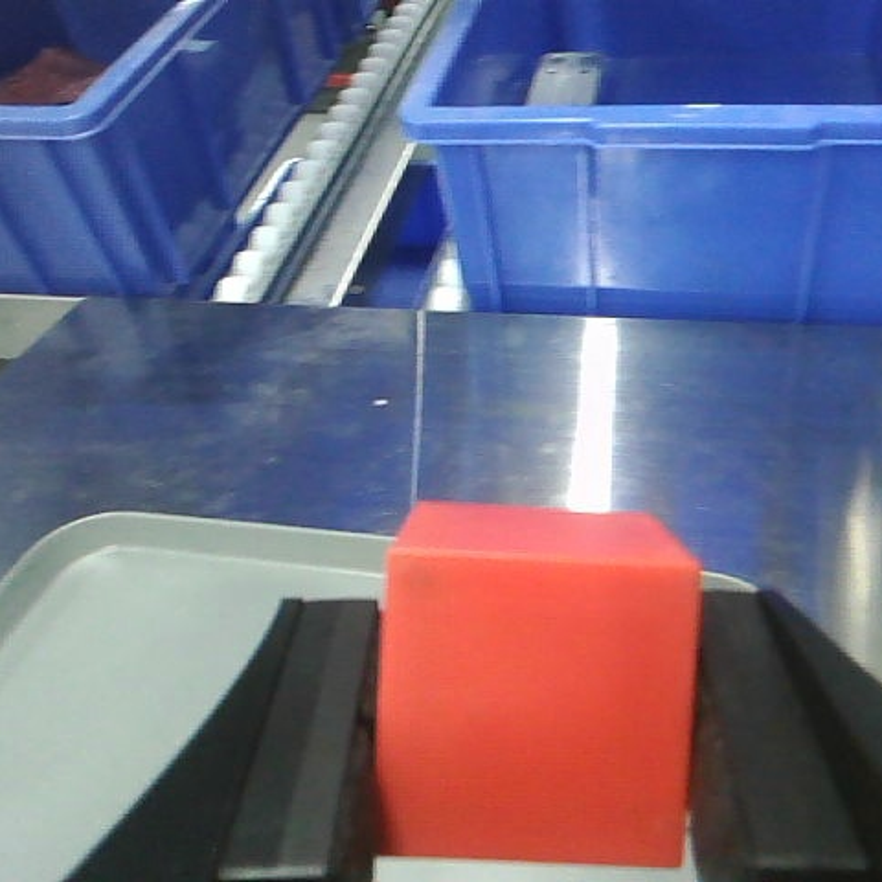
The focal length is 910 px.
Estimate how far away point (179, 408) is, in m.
0.529
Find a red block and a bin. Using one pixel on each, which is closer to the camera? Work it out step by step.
Red block: pixel (541, 625), depth ≈ 9.9 cm
Bin: pixel (778, 160), depth ≈ 50.0 cm
Comparison: 9.9 < 50.0
Closer to the camera: red block
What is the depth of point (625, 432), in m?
0.489
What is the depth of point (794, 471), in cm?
45.8
